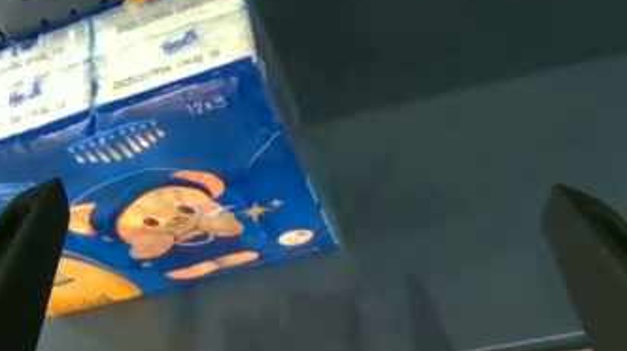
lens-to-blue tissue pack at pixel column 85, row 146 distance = 7.6 inches
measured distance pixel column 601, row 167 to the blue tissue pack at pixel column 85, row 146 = 9.4 inches
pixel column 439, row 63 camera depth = 13.9 inches
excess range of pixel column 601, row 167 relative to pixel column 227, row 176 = 3.3 inches
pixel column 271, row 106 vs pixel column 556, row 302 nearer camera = pixel column 271, row 106
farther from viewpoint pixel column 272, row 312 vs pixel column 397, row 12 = pixel column 397, row 12
